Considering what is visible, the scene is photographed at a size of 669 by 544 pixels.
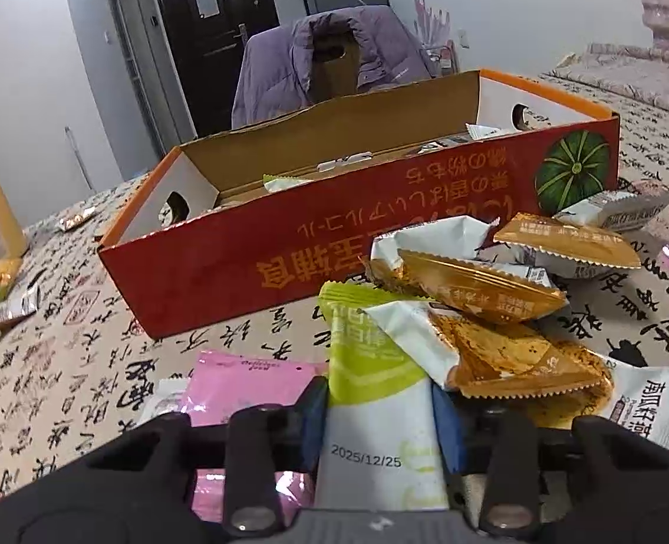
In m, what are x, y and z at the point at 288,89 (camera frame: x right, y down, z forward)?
(-0.133, -0.495, 1.128)

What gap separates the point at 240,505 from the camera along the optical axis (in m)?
0.063

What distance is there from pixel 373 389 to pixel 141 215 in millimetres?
224

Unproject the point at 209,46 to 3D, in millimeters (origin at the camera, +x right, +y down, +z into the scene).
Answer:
(-1351, -2324, 4049)

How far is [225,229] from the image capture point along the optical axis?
0.752 ft

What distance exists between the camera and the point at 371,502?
0.105 meters

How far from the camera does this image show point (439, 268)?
15.6 centimetres

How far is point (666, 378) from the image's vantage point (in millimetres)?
121

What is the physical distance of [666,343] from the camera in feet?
0.517

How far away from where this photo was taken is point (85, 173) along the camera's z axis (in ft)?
8.052

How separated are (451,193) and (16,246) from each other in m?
0.604

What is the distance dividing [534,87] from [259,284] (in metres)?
0.265

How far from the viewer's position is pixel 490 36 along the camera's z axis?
147.2 centimetres

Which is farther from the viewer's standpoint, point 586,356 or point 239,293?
point 239,293

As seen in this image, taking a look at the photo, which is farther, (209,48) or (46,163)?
(209,48)

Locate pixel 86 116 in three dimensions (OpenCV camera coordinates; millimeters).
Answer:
(-1552, -949, 2292)

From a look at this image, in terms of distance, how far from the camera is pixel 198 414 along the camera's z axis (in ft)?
0.533

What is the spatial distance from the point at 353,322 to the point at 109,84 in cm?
309.3

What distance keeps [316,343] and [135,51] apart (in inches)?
158.60

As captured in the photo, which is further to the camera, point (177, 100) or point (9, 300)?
point (177, 100)

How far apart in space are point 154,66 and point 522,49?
3.313 metres

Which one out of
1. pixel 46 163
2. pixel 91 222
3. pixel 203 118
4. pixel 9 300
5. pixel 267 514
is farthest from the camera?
pixel 203 118

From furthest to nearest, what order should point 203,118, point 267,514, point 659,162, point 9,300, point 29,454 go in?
point 203,118 → point 9,300 → point 659,162 → point 29,454 → point 267,514
